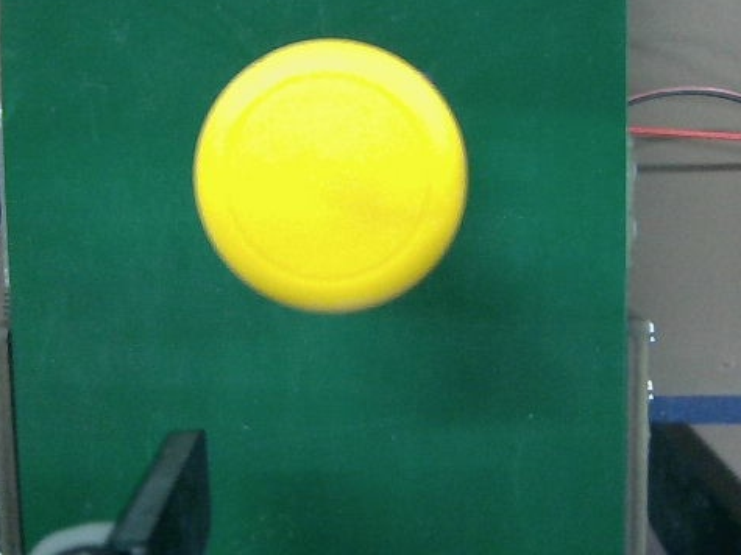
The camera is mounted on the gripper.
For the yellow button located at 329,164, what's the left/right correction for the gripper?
left by 0.019 metres

